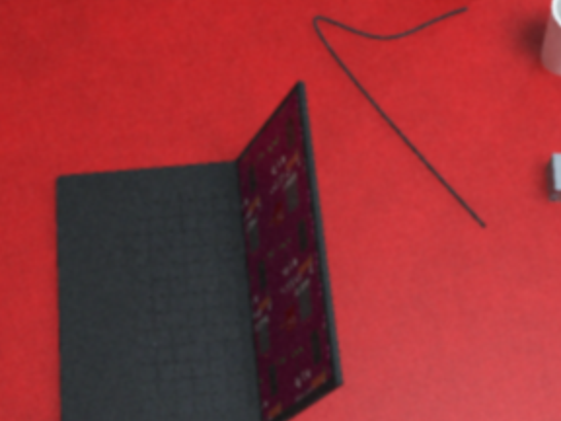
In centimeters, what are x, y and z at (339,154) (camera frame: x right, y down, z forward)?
(7.1, -6.6, 147.6)

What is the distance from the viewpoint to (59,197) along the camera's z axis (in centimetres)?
143.4

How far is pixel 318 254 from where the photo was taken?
1220mm

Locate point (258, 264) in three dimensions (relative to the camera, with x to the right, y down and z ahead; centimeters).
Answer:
(-2.5, 5.9, 137.0)

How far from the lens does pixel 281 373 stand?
1292 mm

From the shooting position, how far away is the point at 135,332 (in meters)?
1.375

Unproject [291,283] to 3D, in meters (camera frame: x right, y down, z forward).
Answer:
(0.011, 0.075, 1.279)

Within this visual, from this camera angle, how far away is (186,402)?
1.345m

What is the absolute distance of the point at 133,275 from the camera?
1399mm

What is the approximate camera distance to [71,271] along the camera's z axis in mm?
1400

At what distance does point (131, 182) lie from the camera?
144.3cm

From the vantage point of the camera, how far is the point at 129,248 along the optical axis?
141.2 centimetres
